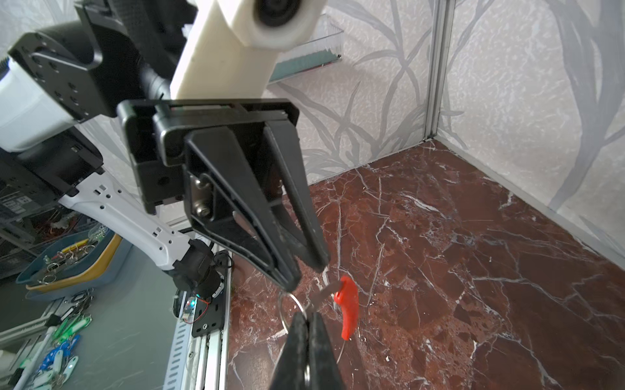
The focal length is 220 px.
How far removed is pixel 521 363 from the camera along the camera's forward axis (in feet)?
1.054

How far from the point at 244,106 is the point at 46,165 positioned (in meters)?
0.355

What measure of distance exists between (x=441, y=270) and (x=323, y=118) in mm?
495

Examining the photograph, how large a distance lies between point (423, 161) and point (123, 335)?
0.902 m

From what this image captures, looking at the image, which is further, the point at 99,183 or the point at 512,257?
the point at 512,257

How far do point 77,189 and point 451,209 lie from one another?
0.720 metres

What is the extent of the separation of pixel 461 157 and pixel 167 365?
88.0cm

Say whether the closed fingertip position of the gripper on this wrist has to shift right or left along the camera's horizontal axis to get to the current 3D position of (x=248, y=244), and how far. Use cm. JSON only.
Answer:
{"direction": "left", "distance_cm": 2.9}

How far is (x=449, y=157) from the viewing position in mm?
649

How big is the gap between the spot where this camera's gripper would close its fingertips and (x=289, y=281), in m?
0.016

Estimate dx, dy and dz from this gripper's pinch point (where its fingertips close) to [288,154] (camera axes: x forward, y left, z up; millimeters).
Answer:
(29, 8, 73)

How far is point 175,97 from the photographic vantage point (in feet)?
0.379

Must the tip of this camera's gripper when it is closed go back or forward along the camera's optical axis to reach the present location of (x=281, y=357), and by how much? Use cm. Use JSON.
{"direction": "back", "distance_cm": 2.6}

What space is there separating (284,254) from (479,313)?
445 millimetres

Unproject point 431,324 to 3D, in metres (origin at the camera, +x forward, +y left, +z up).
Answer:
(0.382, -0.222, -0.208)

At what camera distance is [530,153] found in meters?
0.492

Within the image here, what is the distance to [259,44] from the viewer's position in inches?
3.53

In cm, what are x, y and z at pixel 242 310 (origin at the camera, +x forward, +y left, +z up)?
(49.0, 13.7, -23.8)

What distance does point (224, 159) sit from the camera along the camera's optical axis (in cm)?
10.3

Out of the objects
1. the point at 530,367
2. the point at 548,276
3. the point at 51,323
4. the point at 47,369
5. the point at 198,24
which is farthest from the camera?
the point at 51,323

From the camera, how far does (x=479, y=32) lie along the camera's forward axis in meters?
0.515

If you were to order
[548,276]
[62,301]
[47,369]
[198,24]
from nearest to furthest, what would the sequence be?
[198,24] → [548,276] → [47,369] → [62,301]

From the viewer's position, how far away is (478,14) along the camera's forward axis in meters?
0.506

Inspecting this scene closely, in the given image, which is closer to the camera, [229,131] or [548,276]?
[229,131]

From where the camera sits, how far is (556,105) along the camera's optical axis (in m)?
0.420

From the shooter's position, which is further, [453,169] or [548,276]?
[453,169]

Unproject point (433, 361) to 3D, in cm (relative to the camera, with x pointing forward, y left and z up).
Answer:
(34.8, -20.5, -24.5)
